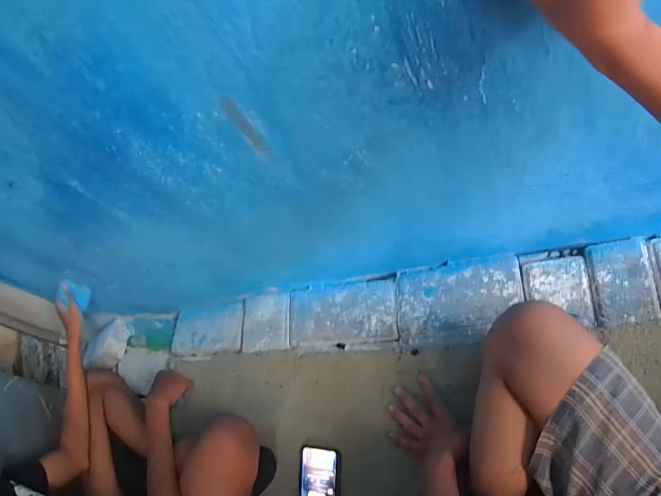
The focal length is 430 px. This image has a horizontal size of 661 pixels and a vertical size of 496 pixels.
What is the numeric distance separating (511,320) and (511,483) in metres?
0.209

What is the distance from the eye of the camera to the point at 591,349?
420 mm

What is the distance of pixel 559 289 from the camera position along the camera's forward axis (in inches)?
23.16

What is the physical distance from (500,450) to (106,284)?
2.860 ft

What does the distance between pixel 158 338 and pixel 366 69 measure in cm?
90.9

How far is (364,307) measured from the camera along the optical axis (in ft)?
2.417

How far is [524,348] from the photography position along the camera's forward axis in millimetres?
461

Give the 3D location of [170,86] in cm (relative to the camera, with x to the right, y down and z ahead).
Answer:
(-16.3, -15.2, 37.3)

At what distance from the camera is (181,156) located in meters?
0.476

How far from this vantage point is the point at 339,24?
0.306 m

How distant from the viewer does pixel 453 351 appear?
63.0 centimetres

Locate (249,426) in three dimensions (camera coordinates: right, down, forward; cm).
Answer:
(-14.2, 27.4, 63.0)

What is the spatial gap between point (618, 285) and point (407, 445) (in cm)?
41.2

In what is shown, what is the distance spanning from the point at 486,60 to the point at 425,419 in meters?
0.496

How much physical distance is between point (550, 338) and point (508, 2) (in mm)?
373

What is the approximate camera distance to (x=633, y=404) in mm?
367

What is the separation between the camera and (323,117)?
40.7cm

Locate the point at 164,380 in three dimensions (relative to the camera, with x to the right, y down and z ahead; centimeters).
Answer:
(-33.4, 24.1, 75.6)
